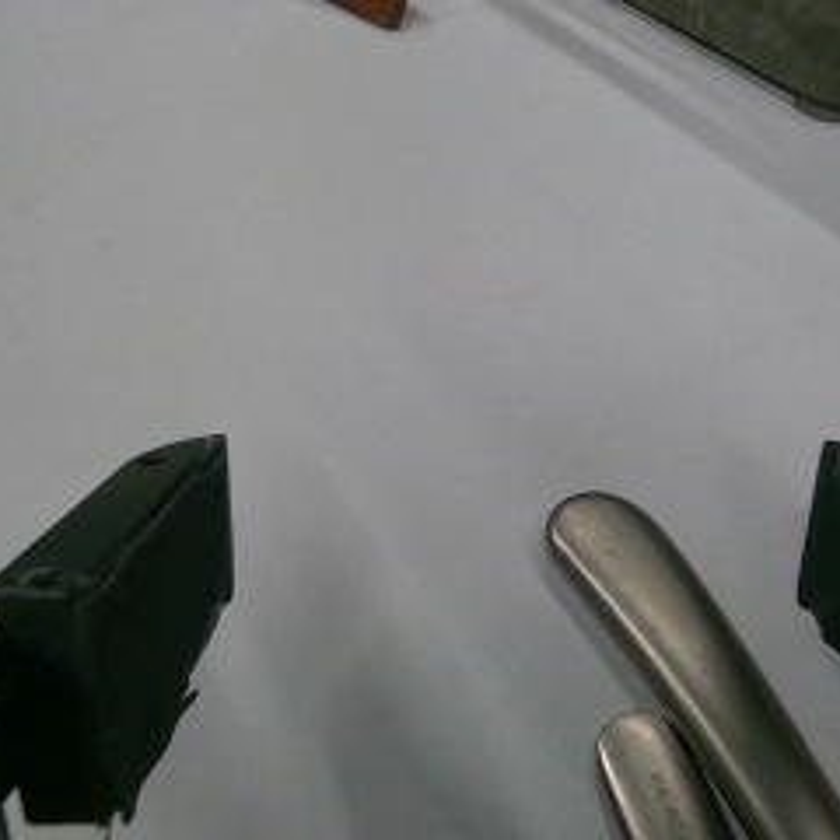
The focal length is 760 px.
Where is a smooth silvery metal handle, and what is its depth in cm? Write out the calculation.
Location: (617, 558)
Edge pixels: (663, 701), (743, 645)
Size in the image = √((743 - 663)² + (701 - 645)²) = 98 px
Actual size ≈ 1.5 cm
Depth = focal length × actual size / size in the image = 760 × 1.5 / 98 = 11.6 cm
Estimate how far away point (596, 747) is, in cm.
10.9
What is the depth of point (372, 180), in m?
0.187
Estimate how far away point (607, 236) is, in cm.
17.1
